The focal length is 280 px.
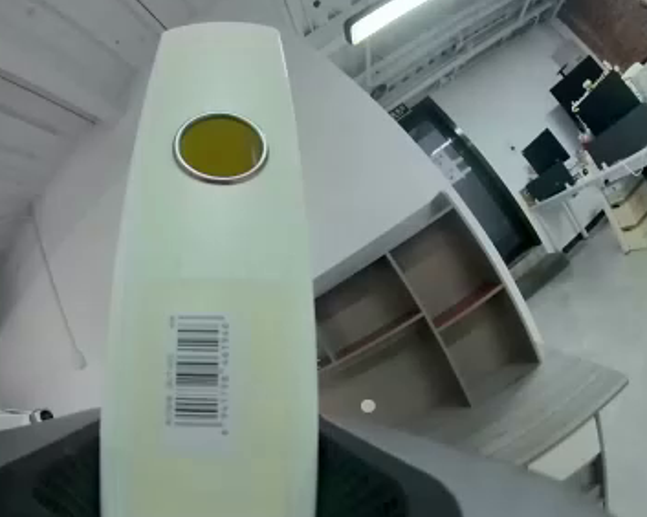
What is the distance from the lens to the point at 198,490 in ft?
0.168

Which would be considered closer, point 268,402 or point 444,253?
point 268,402

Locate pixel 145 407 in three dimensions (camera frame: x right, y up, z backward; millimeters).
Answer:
(-42, -38, -53)

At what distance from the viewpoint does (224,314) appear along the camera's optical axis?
69 millimetres

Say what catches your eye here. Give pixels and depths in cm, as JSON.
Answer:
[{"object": "shelf", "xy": [442, 299], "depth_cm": 100.3}]

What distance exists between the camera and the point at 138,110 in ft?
4.013

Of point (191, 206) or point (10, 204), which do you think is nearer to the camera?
point (191, 206)

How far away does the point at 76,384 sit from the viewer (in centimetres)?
111.0

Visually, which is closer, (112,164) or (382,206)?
(382,206)

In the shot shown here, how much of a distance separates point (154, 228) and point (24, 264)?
7.877ft

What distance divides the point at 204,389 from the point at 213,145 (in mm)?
78

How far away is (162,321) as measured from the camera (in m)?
0.062

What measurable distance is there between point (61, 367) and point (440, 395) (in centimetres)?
206.4

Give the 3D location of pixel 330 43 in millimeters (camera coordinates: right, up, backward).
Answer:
(169, 1645, -1927)

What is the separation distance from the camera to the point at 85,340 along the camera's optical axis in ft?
3.696

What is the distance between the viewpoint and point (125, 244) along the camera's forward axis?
0.214 feet

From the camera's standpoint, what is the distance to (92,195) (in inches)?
47.52

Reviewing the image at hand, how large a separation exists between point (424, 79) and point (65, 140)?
3.990 metres
